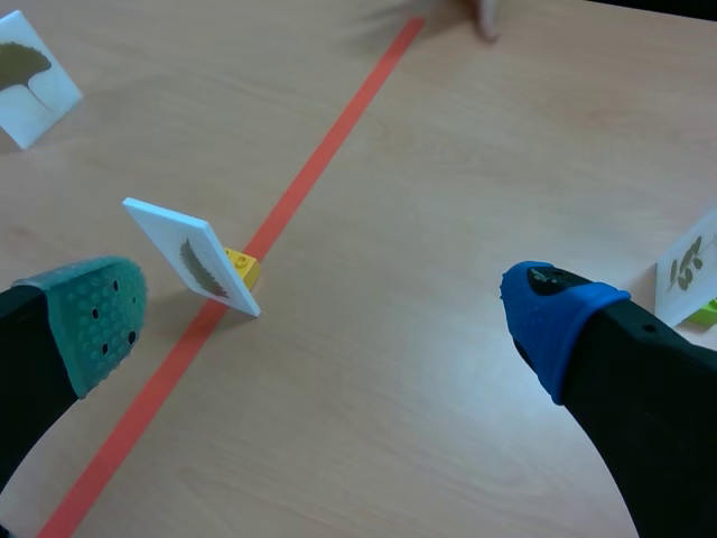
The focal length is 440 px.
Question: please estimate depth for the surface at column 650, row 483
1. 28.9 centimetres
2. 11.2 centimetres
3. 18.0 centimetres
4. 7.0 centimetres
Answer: 4.

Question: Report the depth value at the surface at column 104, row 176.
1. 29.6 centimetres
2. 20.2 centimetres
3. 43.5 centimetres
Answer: 3.

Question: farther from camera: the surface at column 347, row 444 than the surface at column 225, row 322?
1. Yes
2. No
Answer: 2.

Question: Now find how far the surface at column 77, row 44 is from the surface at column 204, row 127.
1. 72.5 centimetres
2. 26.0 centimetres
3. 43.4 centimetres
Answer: 2.

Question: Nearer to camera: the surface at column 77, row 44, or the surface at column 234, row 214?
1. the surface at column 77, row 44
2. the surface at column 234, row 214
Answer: 2.

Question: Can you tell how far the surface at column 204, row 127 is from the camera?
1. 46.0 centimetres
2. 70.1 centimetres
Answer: 1.

